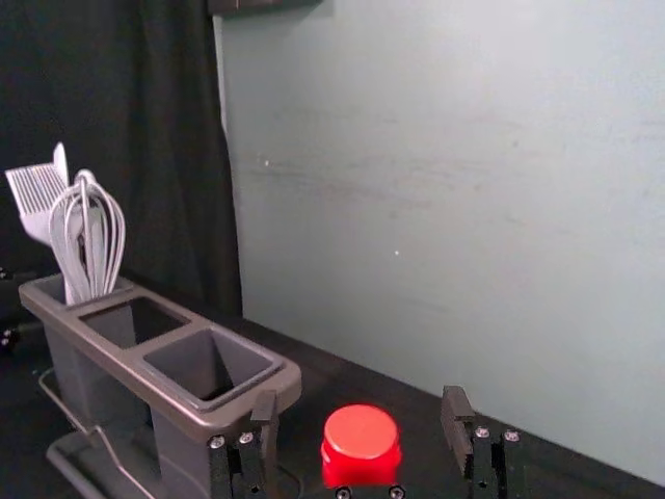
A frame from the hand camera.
From where this photo was taken, how far away is pixel (460, 87) (meters)? Answer in JSON. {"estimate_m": 0.626}
distance camera pixel (92, 52)
(in meters) Answer in JSON. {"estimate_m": 0.746}
Distance from camera: which is greater, pixel (617, 16) or pixel (58, 340)? Answer in JSON. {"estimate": "pixel (617, 16)"}
Pixel (96, 356) — depth (meters)? Answer in JSON. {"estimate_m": 0.228}
Estimate the camera's range to pixel (586, 399). (in meters) Answer in JSON. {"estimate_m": 0.649}
Pixel (96, 356) to pixel (460, 87), how far (meters)? Answer in JSON. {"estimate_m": 0.603}
What is the depth value of pixel (496, 24) (meters)? Answer in JSON. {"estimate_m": 0.577}
